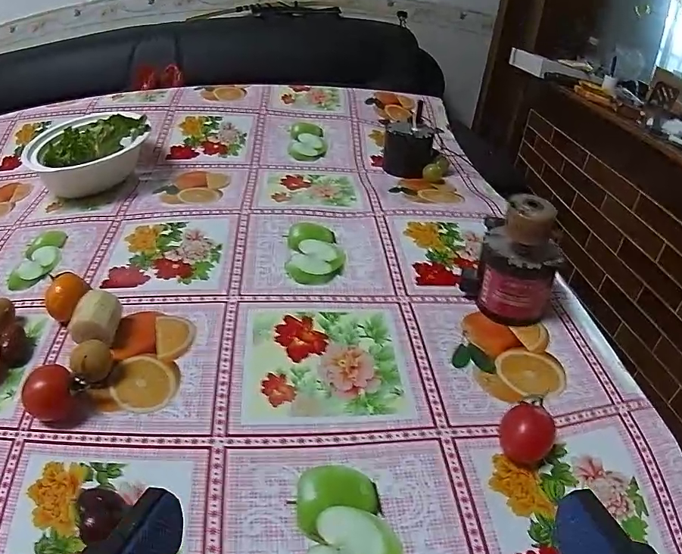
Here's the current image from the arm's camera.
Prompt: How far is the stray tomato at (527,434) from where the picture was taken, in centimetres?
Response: 21.9 centimetres

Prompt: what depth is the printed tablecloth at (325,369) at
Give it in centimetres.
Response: 27.6 centimetres

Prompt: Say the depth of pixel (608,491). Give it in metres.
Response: 0.207 metres

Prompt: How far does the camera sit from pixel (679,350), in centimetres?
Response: 72.4 centimetres

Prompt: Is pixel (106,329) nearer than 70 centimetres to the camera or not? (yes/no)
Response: yes

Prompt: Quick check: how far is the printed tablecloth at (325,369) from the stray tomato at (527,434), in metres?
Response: 0.124 metres

